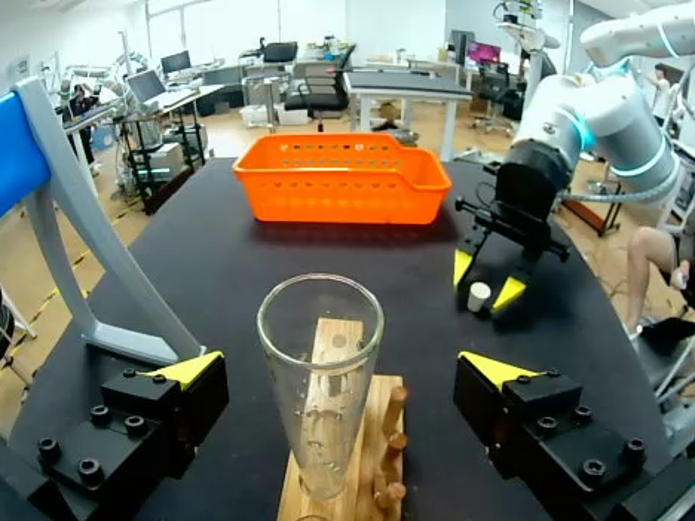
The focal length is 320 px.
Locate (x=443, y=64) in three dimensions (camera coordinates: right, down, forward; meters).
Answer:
(1.473, -2.928, 3.933)

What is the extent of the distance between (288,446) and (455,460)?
0.430 ft

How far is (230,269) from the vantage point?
1.216 ft

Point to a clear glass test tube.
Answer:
(321, 359)

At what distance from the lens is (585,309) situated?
0.31m

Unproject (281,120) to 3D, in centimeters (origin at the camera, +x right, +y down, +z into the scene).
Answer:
(-76.6, -162.1, 336.3)

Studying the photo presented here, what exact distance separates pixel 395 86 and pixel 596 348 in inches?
62.89

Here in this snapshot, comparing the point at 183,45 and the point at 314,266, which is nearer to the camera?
the point at 314,266

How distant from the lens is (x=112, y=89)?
5.568ft

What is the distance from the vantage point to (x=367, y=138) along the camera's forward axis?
19.43 inches

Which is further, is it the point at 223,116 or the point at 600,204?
the point at 223,116

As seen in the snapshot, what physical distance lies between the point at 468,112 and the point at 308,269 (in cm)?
465.8

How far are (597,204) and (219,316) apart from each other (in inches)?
120.79

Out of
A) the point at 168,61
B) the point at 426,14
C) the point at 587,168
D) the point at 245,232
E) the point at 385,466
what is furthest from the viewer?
the point at 168,61

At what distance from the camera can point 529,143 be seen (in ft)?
0.93

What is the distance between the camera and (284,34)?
3.98 metres

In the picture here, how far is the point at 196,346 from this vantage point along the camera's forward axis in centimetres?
25.7

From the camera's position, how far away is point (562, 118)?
0.30 m
